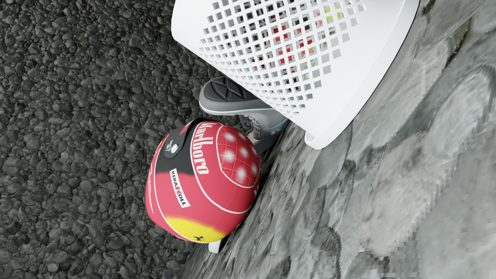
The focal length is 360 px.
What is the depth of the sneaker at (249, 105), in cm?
75.9
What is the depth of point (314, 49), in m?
0.715
